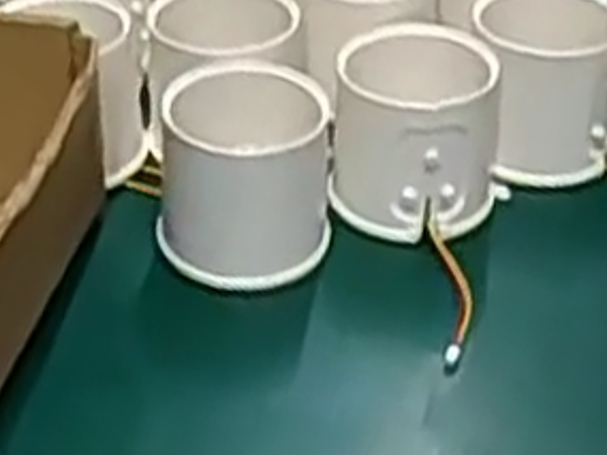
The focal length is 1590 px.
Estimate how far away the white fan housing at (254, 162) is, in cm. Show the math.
Edge pixels: (243, 61), (243, 293)
Physical size ≈ 7.5 cm
Apparent size = 293 − 61 = 232 px
Distance = focal length × physical size ÷ apparent size = 1590 × 7.5 ÷ 232 = 51.4 cm
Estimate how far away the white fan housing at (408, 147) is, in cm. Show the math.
Edge pixels: (412, 23), (412, 244)
Physical size ≈ 7.4 cm
Apparent size = 244 − 23 = 221 px
Distance = focal length × physical size ÷ apparent size = 1590 × 7.4 ÷ 221 = 53.2 cm
